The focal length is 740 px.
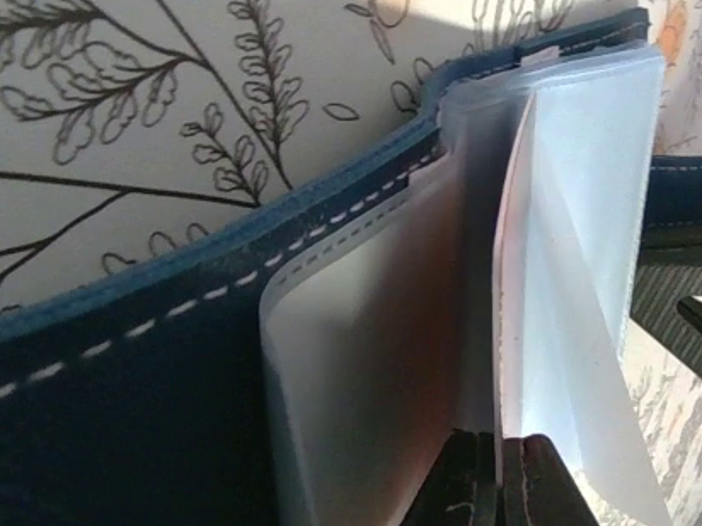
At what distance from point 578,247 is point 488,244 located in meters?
0.025

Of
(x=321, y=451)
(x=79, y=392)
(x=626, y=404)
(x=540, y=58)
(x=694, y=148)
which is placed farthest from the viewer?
(x=694, y=148)

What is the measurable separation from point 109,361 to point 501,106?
0.215 ft

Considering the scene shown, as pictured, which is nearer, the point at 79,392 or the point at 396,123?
the point at 79,392

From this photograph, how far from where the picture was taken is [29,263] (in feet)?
0.229

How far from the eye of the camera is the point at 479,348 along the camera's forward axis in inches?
4.76

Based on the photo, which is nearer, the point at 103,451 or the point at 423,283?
the point at 103,451

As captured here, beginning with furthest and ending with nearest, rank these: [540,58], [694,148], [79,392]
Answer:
[694,148]
[540,58]
[79,392]

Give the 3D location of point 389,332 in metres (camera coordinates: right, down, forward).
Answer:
(0.006, 0.010, 0.105)

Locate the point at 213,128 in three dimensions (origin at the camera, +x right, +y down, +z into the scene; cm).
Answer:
(-1.4, -1.4, 7.9)

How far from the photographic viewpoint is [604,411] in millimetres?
157

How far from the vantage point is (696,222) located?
175mm

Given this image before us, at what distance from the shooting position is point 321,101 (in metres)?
0.090

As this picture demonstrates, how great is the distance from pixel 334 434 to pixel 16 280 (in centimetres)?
4.6

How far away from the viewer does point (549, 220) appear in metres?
0.124

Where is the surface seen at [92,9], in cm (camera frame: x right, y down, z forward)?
(-2.2, -2.2, 6.6)

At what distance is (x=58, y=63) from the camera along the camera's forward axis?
65mm

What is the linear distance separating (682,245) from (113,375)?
0.141 metres

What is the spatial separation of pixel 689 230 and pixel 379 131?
0.109 m

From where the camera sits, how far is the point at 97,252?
0.074 meters

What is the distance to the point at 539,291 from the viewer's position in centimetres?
12.9

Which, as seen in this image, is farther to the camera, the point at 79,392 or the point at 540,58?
the point at 540,58

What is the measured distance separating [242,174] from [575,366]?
0.291 ft
